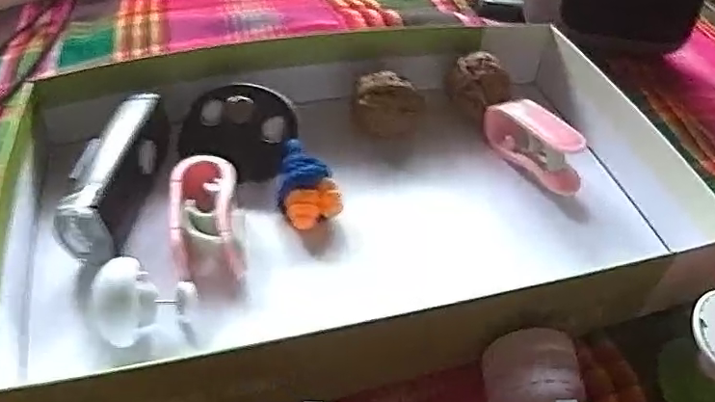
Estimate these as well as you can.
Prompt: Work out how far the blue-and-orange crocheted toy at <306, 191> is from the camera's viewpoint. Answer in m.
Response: Its depth is about 0.197 m.

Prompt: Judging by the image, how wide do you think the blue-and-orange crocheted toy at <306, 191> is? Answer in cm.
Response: My estimate is 2.0 cm.

